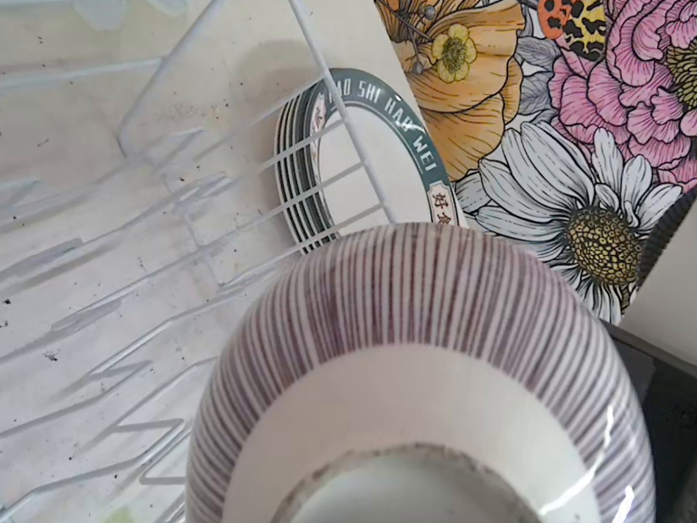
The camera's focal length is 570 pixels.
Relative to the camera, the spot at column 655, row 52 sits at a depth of 0.574 metres.
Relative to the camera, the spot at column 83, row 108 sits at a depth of 0.337 metres.
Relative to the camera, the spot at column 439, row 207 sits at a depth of 0.540 metres.
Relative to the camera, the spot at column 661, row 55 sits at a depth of 0.571 metres.
